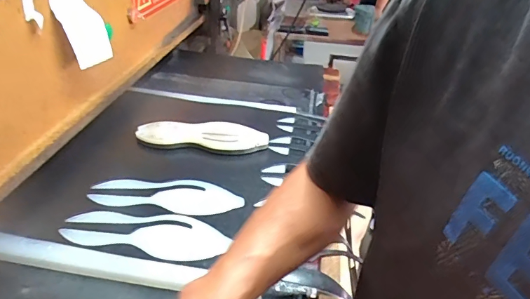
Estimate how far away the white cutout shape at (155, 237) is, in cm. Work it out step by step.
Edge pixels: (65, 222), (229, 246)
Real span ≈ 27.5 cm
Span in the image = √((229 − 65)² + (246 − 222)²) = 166 px
Focal length ≈ 390 px
Distance = focal length × real span ÷ span in the image = 390 × 27.5 ÷ 166 = 64.6 cm
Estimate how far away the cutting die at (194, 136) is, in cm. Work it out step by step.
Edge pixels: (136, 129), (269, 141)
Real span ≈ 30.0 cm
Span in the image = √((269 − 136)² + (141 − 129)²) = 134 px
Distance = focal length × real span ÷ span in the image = 390 × 30.0 ÷ 134 = 87.3 cm
